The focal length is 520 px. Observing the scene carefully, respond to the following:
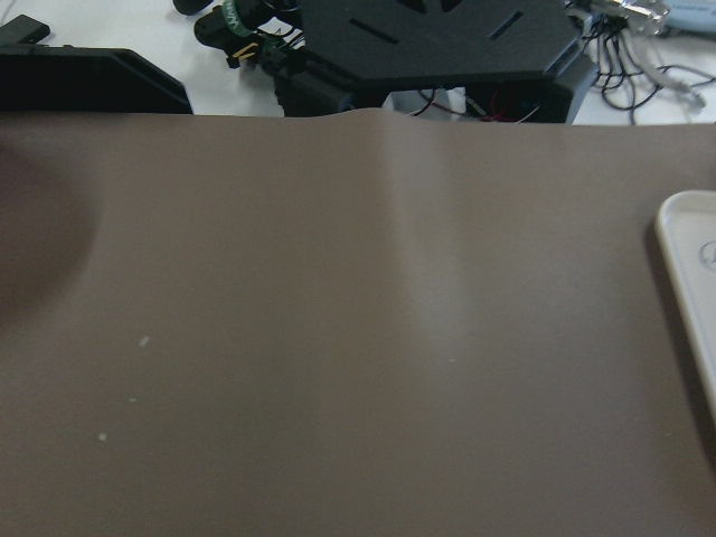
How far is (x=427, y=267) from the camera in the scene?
34.3 centimetres

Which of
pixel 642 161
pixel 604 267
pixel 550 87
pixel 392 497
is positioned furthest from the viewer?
pixel 550 87

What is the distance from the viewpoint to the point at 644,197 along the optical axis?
36.0 centimetres

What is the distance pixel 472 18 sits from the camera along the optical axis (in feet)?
1.40

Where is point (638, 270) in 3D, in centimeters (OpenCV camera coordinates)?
(18.1, -0.1, 33.6)

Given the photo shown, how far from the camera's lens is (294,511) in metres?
0.27

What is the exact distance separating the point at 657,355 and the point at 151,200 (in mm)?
347

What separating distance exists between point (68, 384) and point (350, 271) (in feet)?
0.60

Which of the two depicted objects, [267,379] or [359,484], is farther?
[267,379]

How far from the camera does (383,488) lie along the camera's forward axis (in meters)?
0.28

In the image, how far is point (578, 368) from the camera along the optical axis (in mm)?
306

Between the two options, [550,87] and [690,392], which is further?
[550,87]

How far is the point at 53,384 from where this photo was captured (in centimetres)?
31.0

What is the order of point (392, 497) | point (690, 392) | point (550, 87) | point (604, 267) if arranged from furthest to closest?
point (550, 87), point (604, 267), point (690, 392), point (392, 497)

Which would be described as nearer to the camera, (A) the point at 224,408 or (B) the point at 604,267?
(A) the point at 224,408

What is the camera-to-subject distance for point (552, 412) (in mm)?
293

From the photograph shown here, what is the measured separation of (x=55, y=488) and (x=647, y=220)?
396 millimetres

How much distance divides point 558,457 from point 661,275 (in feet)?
0.46

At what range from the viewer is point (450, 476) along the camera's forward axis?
27.7 centimetres

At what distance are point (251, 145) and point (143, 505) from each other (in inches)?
10.00

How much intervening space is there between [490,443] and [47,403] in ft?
0.84

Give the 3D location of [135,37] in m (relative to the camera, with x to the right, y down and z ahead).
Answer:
(-0.262, -0.275, 0.610)

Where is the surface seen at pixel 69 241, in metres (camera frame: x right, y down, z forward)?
(-0.198, -0.021, 0.357)
